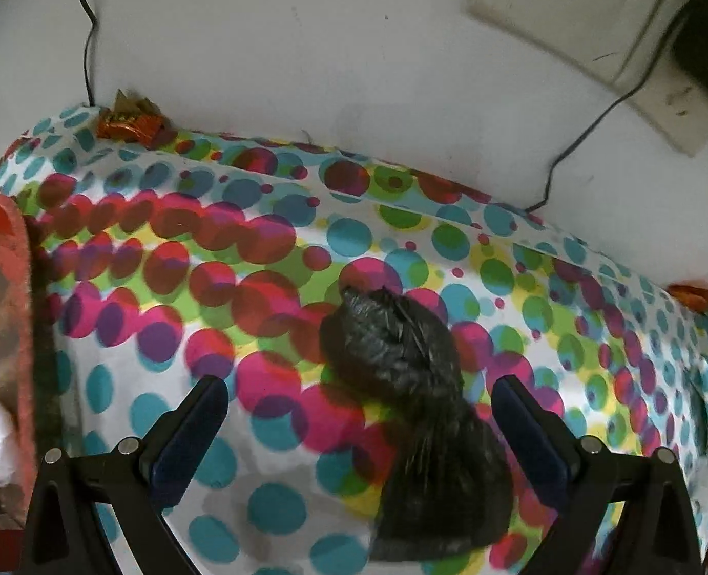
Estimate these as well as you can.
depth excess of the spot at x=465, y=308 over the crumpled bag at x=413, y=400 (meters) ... 0.055
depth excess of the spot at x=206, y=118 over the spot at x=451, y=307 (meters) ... 0.033
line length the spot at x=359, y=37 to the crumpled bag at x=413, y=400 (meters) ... 0.172
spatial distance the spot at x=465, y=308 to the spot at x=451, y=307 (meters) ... 0.009
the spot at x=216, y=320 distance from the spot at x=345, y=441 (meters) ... 0.080
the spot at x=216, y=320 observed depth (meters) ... 0.138
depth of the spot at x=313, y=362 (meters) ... 0.137
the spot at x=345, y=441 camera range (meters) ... 0.123
